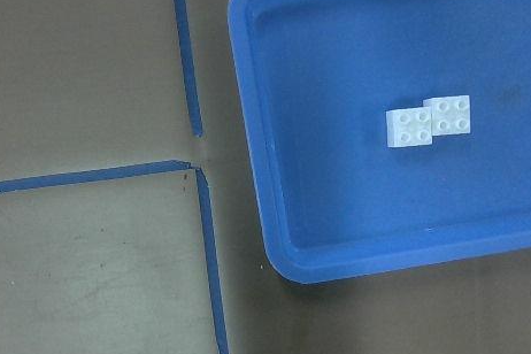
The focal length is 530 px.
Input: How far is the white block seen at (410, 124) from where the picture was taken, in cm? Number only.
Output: 45.2
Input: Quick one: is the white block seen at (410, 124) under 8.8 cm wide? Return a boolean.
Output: True
